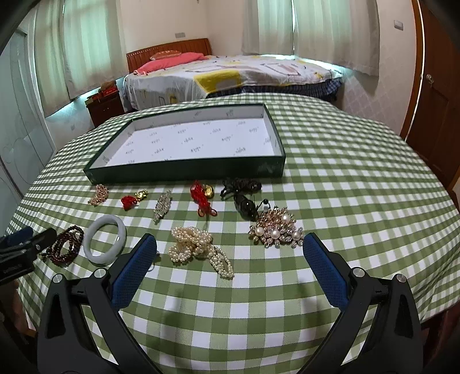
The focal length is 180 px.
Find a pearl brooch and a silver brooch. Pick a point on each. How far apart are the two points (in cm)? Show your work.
Pearl brooch: pixel (194, 242), depth: about 15.5 cm
Silver brooch: pixel (275, 227), depth: about 17.0 cm
Difference across the image: about 7.9 cm
Depth difference = 17.0 - 15.5 = 1.5 cm
Total distance = sqrt(difference across the image^2 + depth difference^2) = sqrt(7.9^2 + 1.5^2) = 8.0 cm
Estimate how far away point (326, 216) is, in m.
0.182
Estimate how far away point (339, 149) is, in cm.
28.1
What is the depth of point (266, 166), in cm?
22.1
